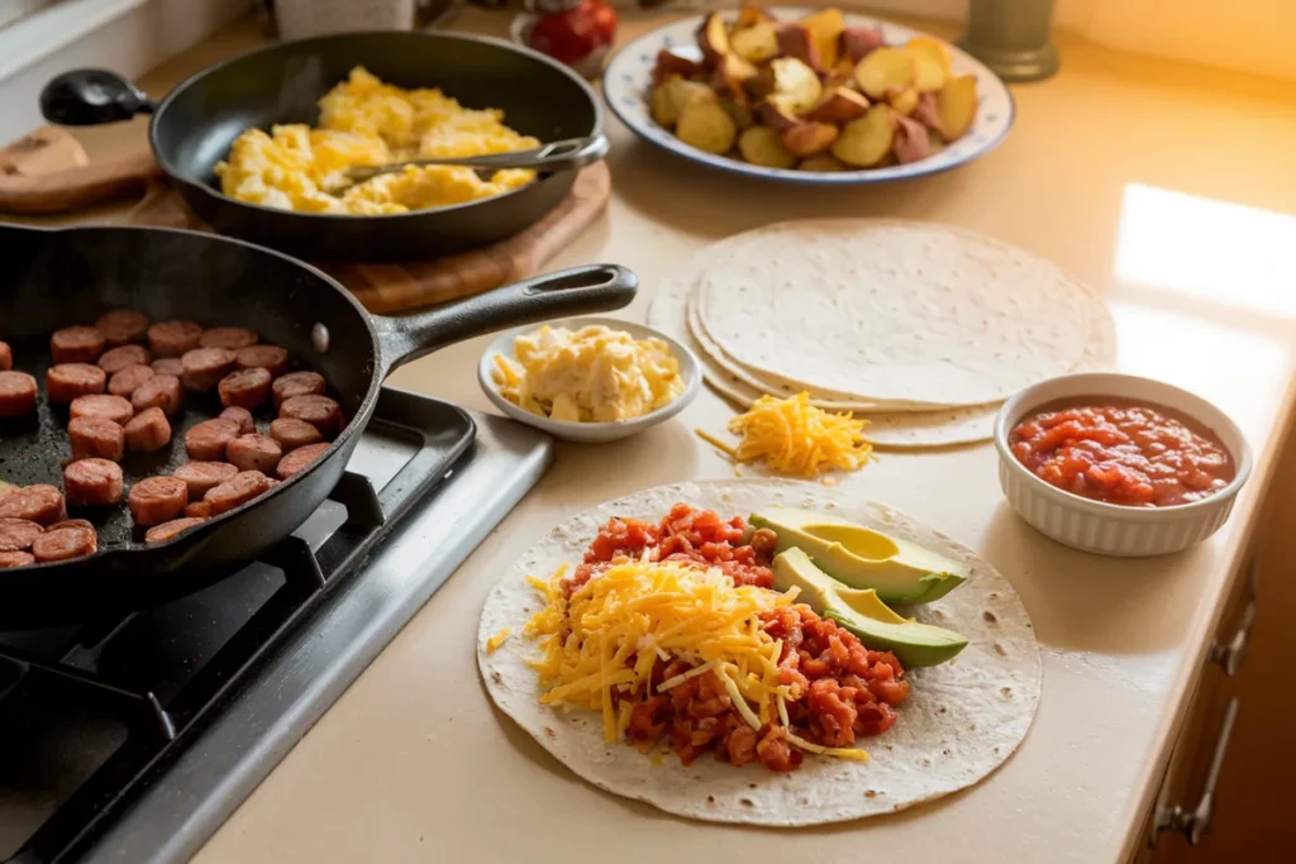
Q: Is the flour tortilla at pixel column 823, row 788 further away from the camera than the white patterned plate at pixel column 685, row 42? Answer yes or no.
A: no
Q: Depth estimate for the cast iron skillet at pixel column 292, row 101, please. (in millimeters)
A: roughly 1371 mm
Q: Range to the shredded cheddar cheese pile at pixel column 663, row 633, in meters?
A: roughly 0.923 m
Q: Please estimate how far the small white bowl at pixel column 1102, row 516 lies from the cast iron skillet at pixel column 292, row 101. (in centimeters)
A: roughly 64.7 cm
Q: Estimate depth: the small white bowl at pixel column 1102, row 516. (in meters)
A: roughly 1.006 m
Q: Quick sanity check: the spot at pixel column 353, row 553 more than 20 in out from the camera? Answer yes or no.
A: yes
